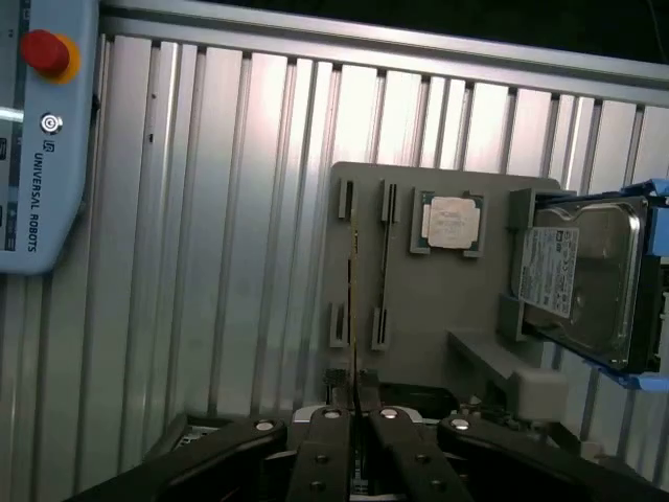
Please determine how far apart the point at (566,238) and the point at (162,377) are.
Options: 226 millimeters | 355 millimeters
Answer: 355 millimeters
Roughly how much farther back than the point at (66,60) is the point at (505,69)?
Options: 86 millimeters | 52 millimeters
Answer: 52 millimeters
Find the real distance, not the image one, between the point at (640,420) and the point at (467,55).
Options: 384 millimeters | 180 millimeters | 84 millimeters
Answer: 384 millimeters
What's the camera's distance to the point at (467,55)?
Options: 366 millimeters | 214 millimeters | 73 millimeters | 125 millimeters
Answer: 366 millimeters
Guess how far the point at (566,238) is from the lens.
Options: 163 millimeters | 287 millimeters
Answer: 287 millimeters
